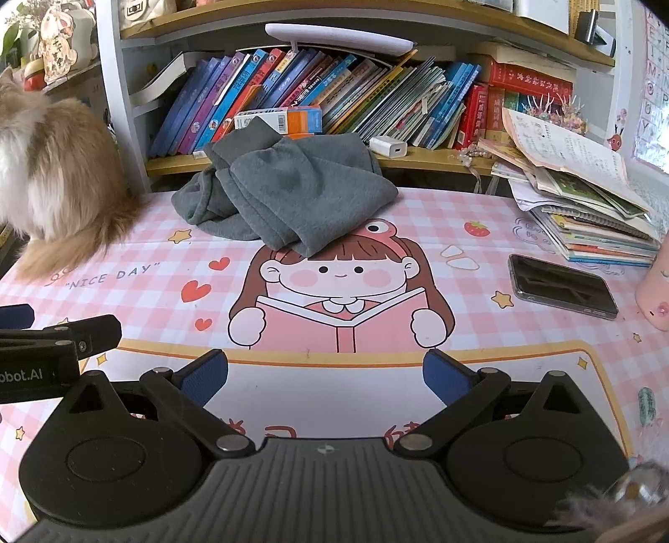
[INFO] viewer distance to pixel (449, 305): 28.5 cm
[INFO] distance camera to pixel (524, 361): 22.7 cm
[INFO] greater camera distance (pixel (185, 292), pixel (482, 352)): Pixel (185, 292)
[INFO] camera range to pixel (58, 242): 35.7 cm
[INFO] pixel (449, 305) → pixel (58, 242) length: 54.9 cm
